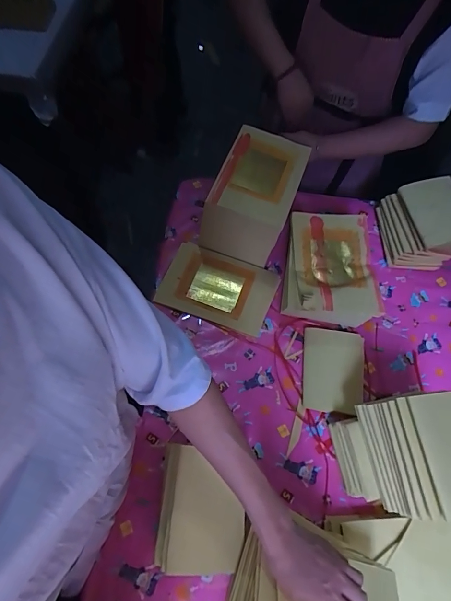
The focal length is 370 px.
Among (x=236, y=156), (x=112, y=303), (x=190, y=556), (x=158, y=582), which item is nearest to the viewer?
(x=112, y=303)

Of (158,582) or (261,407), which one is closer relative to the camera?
(158,582)

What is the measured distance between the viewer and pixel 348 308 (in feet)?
2.368

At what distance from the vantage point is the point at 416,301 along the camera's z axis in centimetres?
81.2

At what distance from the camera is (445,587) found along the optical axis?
0.561 metres

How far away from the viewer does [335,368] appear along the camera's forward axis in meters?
0.722

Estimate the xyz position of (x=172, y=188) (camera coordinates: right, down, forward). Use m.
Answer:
(-0.300, -0.643, 2.122)

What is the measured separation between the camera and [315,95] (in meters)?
0.887

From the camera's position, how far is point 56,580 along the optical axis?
33.5cm

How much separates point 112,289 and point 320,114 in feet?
2.728

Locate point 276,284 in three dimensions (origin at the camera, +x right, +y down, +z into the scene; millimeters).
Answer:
(111, -35, 813)

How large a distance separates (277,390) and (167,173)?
167.6 centimetres

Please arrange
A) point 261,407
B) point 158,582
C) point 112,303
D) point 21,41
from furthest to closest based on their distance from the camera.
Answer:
1. point 21,41
2. point 261,407
3. point 158,582
4. point 112,303

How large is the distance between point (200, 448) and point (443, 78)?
31.82 inches

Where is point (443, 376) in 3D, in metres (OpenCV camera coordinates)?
(0.437, 0.153, 0.745)

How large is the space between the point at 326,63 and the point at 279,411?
81.3 centimetres

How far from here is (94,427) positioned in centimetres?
27.9

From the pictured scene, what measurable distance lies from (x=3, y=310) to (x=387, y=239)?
0.815 m

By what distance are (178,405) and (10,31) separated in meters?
1.243

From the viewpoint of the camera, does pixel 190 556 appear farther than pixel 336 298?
No

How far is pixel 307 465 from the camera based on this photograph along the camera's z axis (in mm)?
666

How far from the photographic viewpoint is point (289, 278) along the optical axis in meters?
0.764
